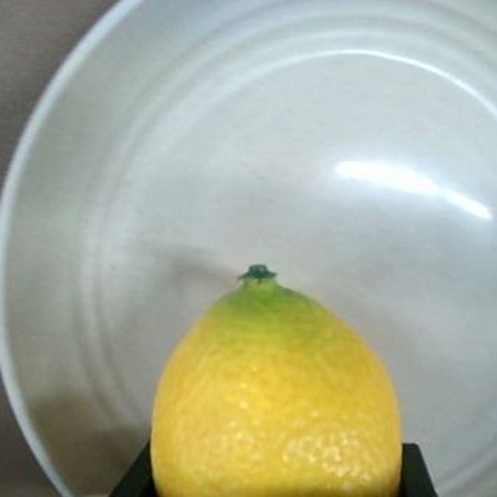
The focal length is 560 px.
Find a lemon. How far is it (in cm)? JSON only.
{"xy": [277, 418], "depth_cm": 11.3}
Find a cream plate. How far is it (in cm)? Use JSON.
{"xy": [389, 111], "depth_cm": 16.0}
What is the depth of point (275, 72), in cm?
15.0
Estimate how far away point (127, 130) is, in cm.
14.2
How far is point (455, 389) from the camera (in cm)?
18.4
